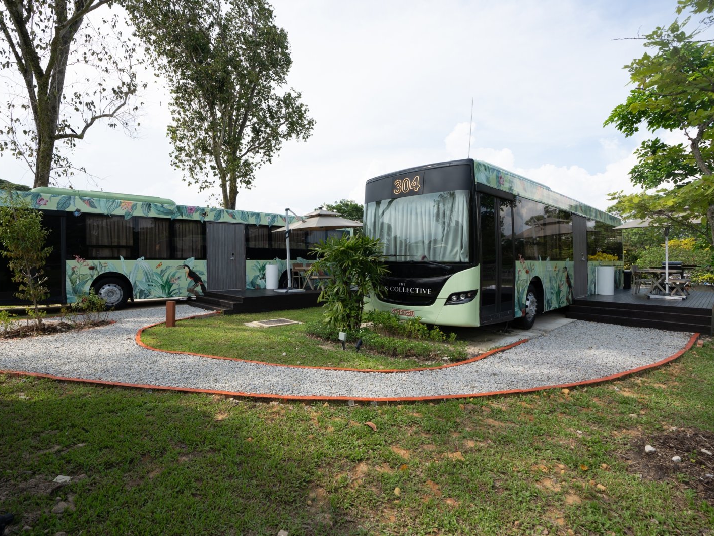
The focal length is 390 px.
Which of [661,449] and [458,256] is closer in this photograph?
[661,449]

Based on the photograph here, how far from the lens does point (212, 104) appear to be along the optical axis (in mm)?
16913

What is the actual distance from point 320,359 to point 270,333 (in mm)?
2108

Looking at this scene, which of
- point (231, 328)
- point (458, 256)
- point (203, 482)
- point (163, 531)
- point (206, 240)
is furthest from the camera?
point (206, 240)

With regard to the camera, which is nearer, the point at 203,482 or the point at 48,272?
the point at 203,482

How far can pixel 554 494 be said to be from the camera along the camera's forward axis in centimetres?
256

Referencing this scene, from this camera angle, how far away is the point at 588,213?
11472 mm

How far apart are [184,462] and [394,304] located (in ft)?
16.3

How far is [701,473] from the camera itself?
2.76m

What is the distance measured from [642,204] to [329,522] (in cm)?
362

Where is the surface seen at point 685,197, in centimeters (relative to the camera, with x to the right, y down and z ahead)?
(231, -50, 288)

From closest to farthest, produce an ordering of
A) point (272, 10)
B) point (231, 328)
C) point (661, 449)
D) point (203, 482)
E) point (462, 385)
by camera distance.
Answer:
point (203, 482), point (661, 449), point (462, 385), point (231, 328), point (272, 10)

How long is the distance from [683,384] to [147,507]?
5.63 m

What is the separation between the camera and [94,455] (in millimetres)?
2769

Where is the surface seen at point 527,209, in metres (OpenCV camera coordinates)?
(3.42, -1.18, 8.11)

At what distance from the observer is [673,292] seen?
433 inches

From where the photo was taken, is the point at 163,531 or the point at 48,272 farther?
the point at 48,272

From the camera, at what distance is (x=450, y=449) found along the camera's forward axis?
3.06m

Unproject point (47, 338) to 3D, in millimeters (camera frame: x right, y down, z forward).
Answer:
(-5415, 1239, 6691)

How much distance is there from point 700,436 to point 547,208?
653 cm

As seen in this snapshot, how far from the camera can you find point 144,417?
3.43m

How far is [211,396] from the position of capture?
396 cm

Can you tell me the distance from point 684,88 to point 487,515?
3221 millimetres
